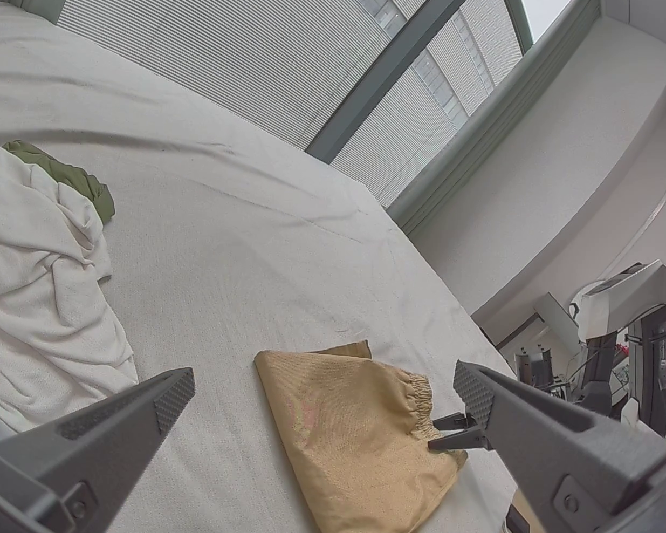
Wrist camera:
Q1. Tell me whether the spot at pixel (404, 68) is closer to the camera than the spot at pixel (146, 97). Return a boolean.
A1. False

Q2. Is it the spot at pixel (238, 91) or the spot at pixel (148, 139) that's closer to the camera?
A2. The spot at pixel (148, 139)

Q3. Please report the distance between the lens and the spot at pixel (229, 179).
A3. 56.1 centimetres

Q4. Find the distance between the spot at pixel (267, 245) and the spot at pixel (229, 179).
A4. 19.3 centimetres

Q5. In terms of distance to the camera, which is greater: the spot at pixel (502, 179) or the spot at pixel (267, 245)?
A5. The spot at pixel (502, 179)

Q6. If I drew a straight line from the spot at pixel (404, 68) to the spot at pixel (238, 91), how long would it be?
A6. 83.0 centimetres

